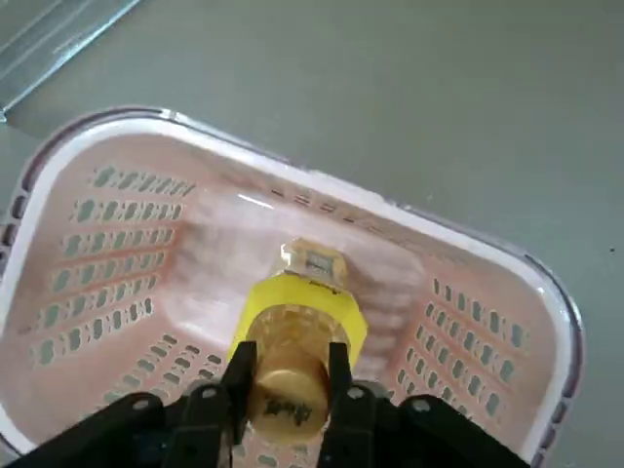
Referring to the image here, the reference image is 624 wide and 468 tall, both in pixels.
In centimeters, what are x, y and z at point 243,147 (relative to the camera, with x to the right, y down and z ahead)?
(-3.5, -4.5, 18.6)

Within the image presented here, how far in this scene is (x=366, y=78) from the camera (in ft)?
1.14

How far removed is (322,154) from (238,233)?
0.11m

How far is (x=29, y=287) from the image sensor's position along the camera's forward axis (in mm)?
191

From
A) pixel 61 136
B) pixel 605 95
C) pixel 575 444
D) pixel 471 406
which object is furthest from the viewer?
pixel 575 444

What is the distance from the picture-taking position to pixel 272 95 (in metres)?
0.35

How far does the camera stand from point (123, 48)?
0.34 m

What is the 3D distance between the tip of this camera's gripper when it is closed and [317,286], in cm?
4.1

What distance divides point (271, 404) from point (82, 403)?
15.6 centimetres

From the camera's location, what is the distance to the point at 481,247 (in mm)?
189

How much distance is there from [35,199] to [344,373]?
16.8cm

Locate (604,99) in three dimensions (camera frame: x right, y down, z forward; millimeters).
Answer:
(272, -130, 350)

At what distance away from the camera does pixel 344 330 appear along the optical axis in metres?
0.17

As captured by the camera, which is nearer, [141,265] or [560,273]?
[141,265]

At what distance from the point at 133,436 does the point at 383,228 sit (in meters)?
0.24

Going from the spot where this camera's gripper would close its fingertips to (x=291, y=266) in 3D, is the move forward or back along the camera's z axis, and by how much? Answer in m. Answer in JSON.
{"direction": "forward", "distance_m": 0.065}

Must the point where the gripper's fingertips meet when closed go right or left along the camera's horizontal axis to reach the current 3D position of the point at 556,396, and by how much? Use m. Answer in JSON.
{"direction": "right", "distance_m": 0.134}

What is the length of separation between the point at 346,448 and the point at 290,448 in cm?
17.3

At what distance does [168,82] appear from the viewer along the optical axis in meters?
0.34

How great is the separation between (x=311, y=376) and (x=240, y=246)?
238 millimetres

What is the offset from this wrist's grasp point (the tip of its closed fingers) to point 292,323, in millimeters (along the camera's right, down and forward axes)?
(-1, -15, 4)

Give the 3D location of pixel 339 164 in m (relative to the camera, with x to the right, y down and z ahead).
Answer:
(0.024, -0.070, 0.353)

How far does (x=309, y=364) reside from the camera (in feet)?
0.44

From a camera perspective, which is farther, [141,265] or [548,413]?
[141,265]

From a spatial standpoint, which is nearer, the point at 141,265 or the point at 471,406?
the point at 471,406

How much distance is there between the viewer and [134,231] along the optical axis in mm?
272

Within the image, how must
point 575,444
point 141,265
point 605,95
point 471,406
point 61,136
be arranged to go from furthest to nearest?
1. point 575,444
2. point 605,95
3. point 141,265
4. point 471,406
5. point 61,136
